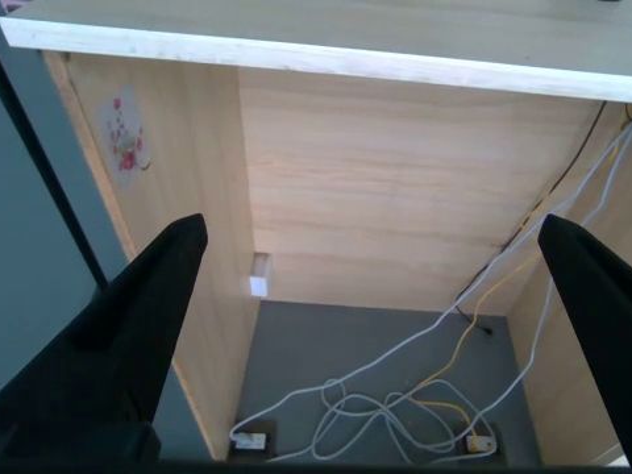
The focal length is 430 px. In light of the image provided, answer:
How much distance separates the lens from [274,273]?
48.15 inches

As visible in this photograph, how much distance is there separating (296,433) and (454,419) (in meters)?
0.398

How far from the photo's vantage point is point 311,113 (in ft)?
2.850

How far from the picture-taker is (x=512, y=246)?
42.50 inches

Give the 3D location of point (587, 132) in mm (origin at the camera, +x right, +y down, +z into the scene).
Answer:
(539, -206, 850)

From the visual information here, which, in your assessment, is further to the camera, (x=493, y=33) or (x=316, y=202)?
(x=316, y=202)

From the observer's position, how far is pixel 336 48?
23.9 cm

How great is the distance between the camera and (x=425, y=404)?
1.119 meters

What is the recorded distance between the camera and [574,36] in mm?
279

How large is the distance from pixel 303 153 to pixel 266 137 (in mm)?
82

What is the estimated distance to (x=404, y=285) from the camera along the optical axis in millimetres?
1227

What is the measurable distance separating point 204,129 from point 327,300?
744mm

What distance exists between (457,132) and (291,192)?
0.380 m

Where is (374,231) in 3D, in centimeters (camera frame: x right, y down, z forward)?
(14.7, -1.1, 108.5)

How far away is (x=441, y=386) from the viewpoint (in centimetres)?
115.0

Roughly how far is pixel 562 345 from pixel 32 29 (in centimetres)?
109.5

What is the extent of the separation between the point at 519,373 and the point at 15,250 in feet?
4.500

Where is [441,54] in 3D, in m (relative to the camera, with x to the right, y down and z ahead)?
(0.069, -0.099, 0.241)

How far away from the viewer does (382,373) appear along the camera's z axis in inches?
46.19

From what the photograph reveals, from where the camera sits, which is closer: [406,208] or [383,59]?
[383,59]

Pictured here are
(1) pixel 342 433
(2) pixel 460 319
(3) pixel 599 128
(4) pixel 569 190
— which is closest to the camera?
(3) pixel 599 128

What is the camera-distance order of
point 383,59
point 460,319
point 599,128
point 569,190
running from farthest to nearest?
point 460,319 → point 569,190 → point 599,128 → point 383,59

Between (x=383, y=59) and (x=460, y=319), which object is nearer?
(x=383, y=59)
